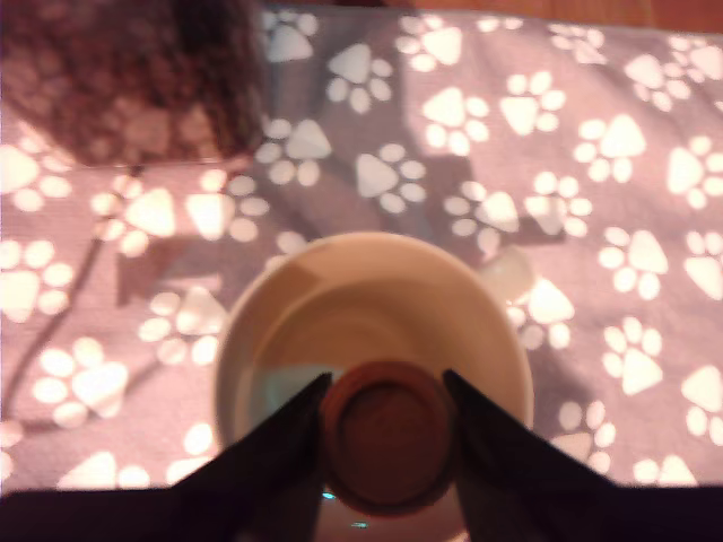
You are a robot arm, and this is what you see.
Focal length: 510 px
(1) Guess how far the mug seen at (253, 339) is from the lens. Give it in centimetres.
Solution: roughly 15.4 centimeters
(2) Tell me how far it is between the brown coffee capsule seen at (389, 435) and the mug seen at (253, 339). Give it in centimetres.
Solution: roughly 6.8 centimeters
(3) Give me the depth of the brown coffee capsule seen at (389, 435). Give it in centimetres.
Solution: roughly 9.9 centimeters
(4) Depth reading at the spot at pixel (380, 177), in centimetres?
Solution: roughly 22.4 centimeters
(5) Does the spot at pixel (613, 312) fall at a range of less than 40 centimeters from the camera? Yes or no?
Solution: yes
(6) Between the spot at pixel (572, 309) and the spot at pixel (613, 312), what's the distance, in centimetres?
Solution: roughly 1.9 centimeters
